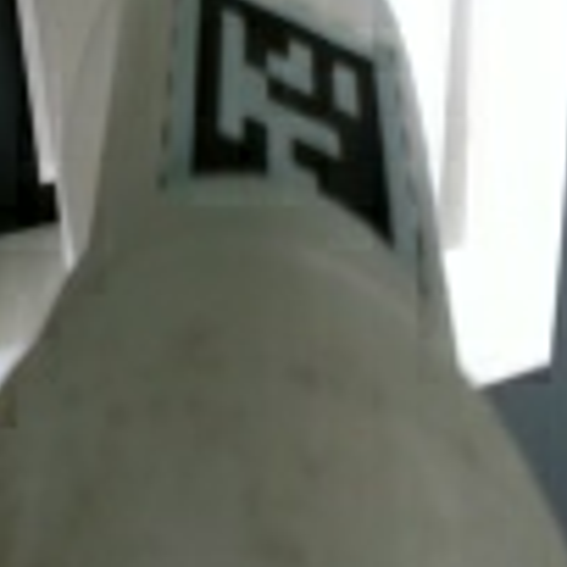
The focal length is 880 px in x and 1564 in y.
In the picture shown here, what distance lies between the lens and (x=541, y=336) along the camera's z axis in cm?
19.5

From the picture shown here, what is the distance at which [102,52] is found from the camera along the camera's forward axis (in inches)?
4.91

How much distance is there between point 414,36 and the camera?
5.20 inches

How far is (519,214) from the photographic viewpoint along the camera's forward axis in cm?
18.5

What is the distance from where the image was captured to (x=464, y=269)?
0.187 m

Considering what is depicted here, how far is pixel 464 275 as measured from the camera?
18.7 centimetres

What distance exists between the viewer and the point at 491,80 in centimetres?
17.5
